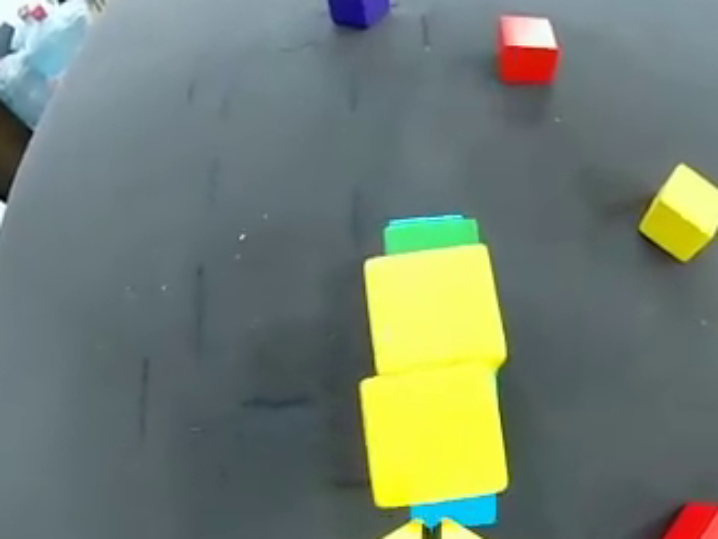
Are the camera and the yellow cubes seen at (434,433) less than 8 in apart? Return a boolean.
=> True
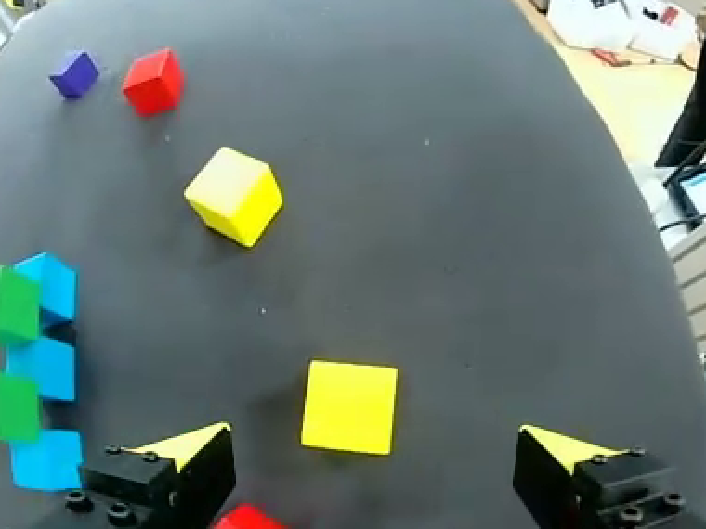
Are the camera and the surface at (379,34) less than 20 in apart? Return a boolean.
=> True
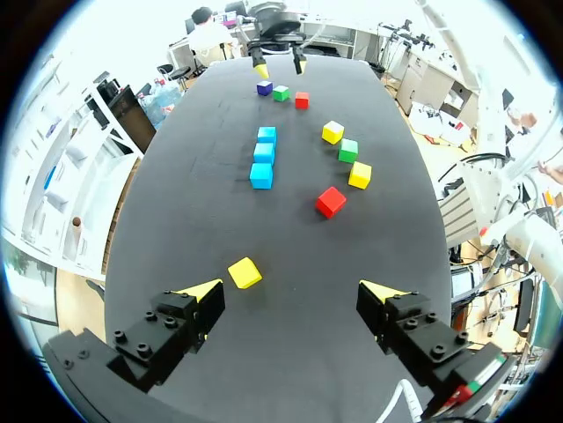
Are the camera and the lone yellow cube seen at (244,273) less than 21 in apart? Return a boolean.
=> True
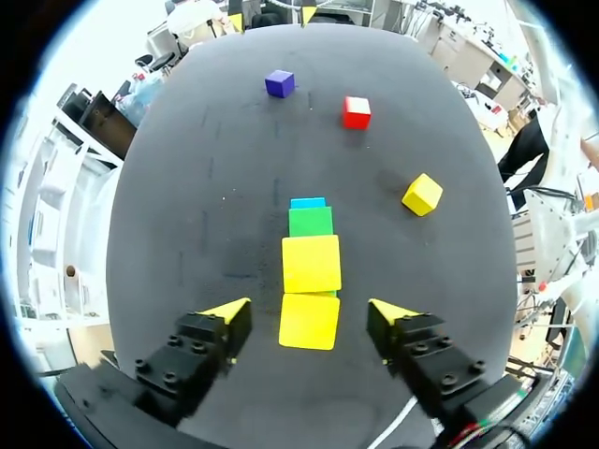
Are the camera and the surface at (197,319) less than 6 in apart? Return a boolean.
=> True
